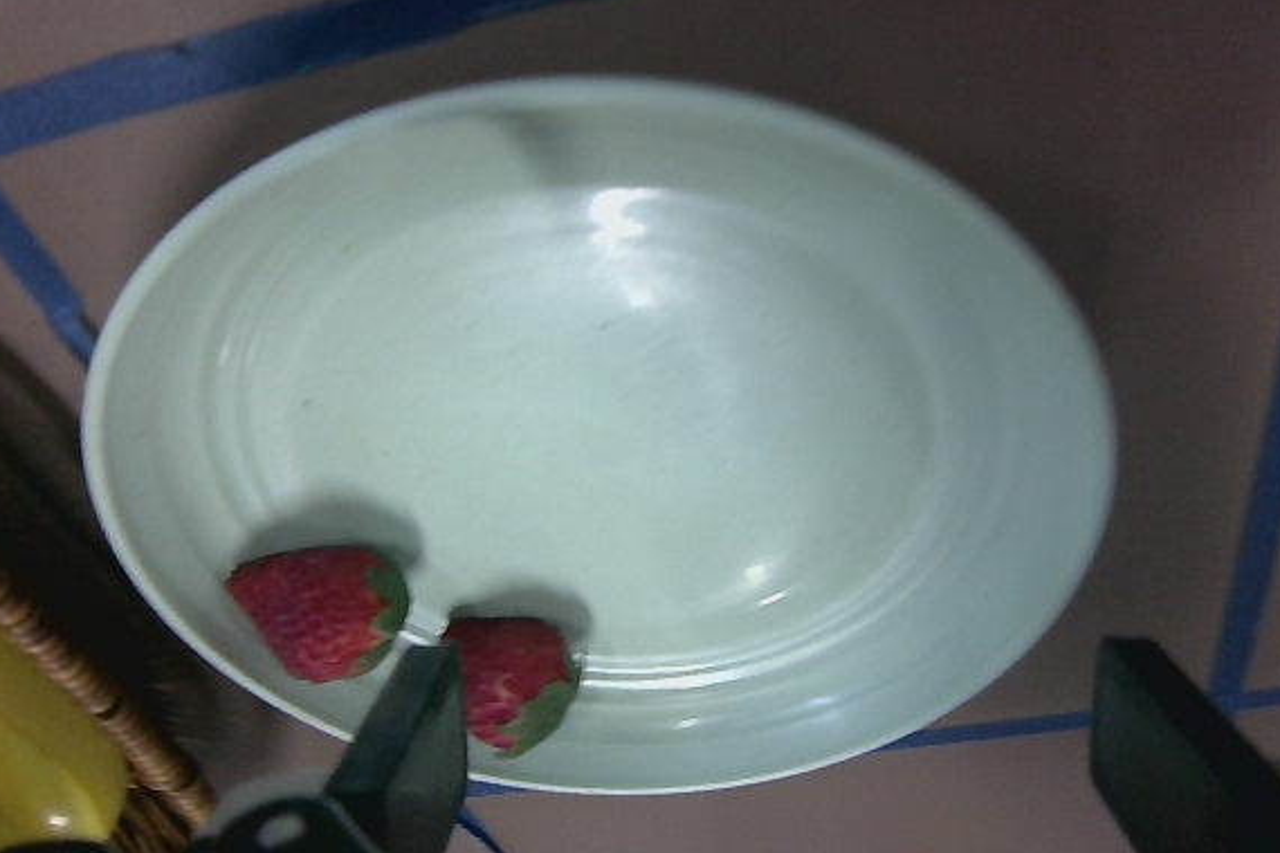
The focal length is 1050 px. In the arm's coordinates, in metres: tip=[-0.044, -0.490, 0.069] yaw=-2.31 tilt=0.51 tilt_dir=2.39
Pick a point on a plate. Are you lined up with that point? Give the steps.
Plate: at (674, 373)
Going straight down, the gripper lands at: (763, 387)
Offset right in the image ≈ -0.018 m
Offset up in the image ≈ 0.004 m
Image right, in the arm's axes = (cos(yaw), sin(yaw)) = (cos(-2.31), sin(-2.31)) = (-0.674, -0.739)
Image up, in the arm's axes = (-sin(yaw), cos(yaw)) = (0.739, -0.674)
Move = offset right · image right + offset up · image up = -0.018 · (-0.674, -0.739) + 0.004 · (0.739, -0.674) = (0.015, 0.011) m
Target = tip + move = (-0.044, -0.490) + (0.015, 0.011) = (-0.029, -0.479) m
Length of the move = √(0.015² + 0.011²) = 0.019 m
Lined up (within 0.02 m)? 0.019 < 0.02, so yes
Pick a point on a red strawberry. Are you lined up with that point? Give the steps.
Red strawberry: at (326, 607)
Going straight down, the gripper lands at: (763, 387)
Offset right in the image ≈ -0.093 m
Offset up in the image ≈ -0.046 m
Image right, in the arm's axes = (cos(yaw), sin(yaw)) = (cos(-2.31), sin(-2.31)) = (-0.674, -0.739)
Image up, in the arm's axes = (-sin(yaw), cos(yaw)) = (0.739, -0.674)
Move = offset right · image right + offset up · image up = -0.093 · (-0.674, -0.739) + (-0.046) · (0.739, -0.674) = (0.029, 0.100) m
Target = tip + move = (-0.044, -0.490) + (0.029, 0.100) = (-0.015, -0.390) m
Length of the move = √(0.029² + 0.100²) = 0.104 m
Lined up (within 0.02 m)? 0.104 ≥ 0.02, so no
